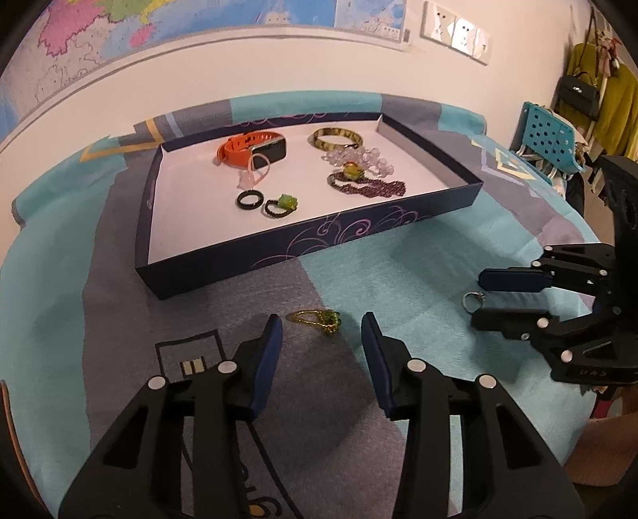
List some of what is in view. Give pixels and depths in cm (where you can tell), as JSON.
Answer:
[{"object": "green stone", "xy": [316, 319], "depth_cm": 13.4}, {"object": "blue perforated chair", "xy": [548, 137]}, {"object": "orange watch", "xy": [255, 147], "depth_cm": 20.6}, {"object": "dark blue tray", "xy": [302, 243], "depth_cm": 15.2}, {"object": "gold bangle", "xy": [337, 136]}]

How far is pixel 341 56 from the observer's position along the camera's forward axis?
29.1cm

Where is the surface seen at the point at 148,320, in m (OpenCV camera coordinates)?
(-0.105, 0.038, 0.119)

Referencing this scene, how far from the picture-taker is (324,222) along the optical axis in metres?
0.145

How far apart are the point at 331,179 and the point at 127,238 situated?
0.621 feet

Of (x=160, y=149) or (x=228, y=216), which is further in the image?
(x=160, y=149)

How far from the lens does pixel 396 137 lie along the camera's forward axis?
0.966ft

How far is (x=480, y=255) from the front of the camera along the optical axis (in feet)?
0.584

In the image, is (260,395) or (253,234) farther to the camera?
(253,234)

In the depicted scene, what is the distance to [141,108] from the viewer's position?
22.5 centimetres

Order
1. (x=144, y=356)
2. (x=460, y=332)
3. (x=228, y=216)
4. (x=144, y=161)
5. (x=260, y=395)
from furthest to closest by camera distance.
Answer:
(x=144, y=161) → (x=228, y=216) → (x=460, y=332) → (x=144, y=356) → (x=260, y=395)

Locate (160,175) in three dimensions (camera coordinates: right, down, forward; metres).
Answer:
(-0.164, -0.084, 0.202)

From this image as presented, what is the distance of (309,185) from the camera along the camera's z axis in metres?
0.213

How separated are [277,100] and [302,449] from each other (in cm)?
38.4

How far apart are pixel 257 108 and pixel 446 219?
28.4 cm

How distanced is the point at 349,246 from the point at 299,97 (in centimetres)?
27.5

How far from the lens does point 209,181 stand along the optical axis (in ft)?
0.682

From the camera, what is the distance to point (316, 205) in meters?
0.196
